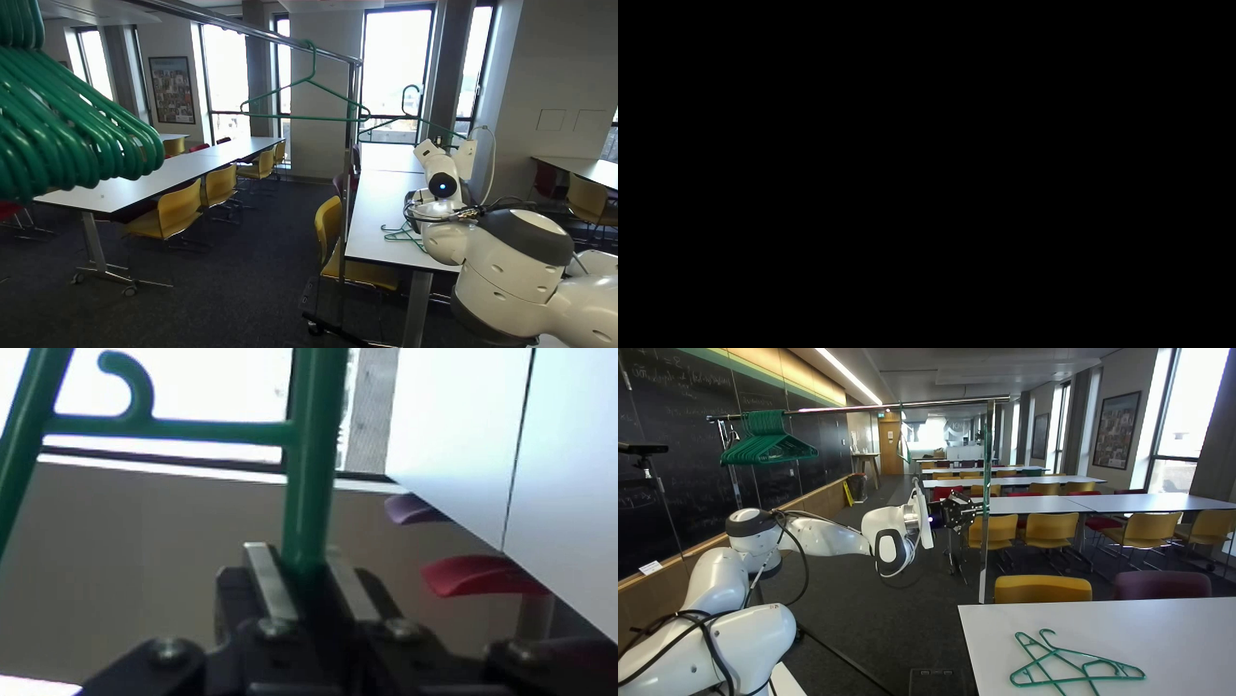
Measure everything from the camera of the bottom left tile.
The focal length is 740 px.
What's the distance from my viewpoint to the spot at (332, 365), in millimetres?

151 millimetres

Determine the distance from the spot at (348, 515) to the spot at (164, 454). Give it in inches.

36.8 inches

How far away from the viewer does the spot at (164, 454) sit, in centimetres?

360.0 centimetres

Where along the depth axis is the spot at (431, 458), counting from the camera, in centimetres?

244.6 centimetres

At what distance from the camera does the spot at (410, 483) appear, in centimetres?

269.8 centimetres

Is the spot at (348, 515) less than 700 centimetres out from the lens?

yes

